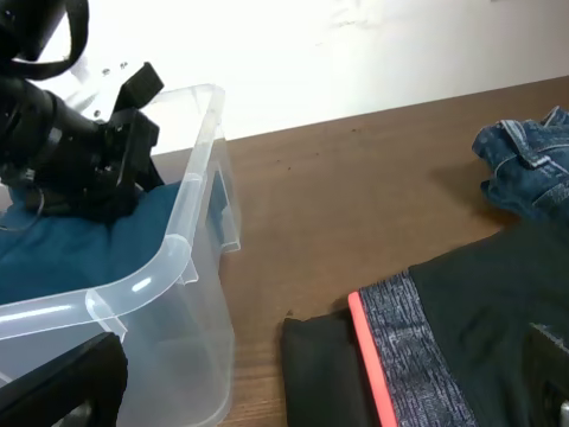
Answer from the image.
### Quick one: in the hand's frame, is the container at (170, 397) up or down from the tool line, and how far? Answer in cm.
10.7 down

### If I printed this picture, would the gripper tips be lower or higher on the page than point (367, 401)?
Higher.

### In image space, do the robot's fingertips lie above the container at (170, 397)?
Yes.

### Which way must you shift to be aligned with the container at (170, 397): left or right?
left

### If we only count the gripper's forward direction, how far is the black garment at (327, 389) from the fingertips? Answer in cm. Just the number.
9.5

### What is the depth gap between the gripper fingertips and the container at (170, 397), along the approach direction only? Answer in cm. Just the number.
7.5

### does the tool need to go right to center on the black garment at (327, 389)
Yes.

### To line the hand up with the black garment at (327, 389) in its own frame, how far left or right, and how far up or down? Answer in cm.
1.2 to the right, 12.4 down

